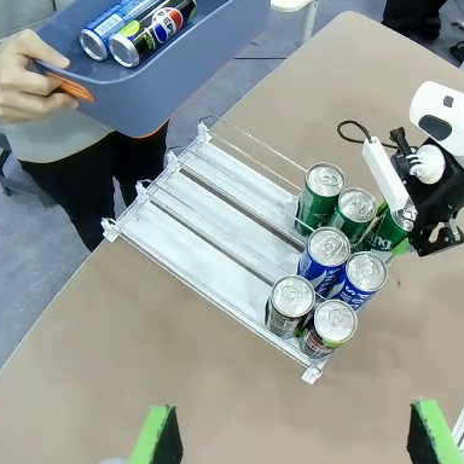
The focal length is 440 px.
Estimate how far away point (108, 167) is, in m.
0.81
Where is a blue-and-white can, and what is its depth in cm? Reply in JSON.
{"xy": [326, 253], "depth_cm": 50.8}
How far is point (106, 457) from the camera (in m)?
0.51
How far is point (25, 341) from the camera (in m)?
0.55
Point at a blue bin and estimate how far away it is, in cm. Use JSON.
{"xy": [131, 99], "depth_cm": 39.5}
